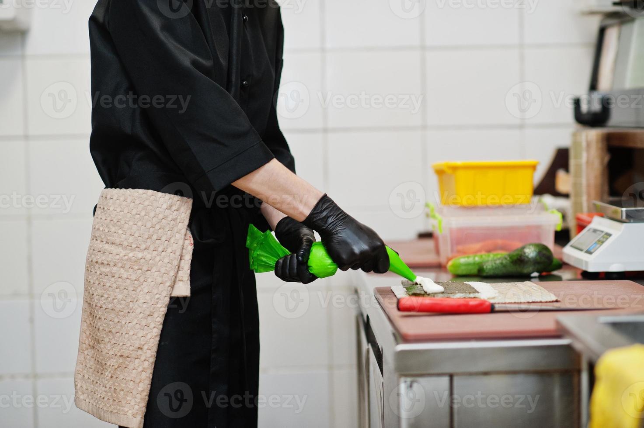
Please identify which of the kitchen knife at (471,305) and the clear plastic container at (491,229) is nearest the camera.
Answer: the kitchen knife
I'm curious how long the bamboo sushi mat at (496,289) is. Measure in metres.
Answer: 0.272 m
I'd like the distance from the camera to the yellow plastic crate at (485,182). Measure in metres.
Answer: 1.870 m
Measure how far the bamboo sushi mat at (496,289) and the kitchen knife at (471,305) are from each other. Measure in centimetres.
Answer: 13.6 cm
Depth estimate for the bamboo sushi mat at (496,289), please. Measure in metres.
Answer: 1.572 m
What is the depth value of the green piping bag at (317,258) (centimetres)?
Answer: 153.8 cm
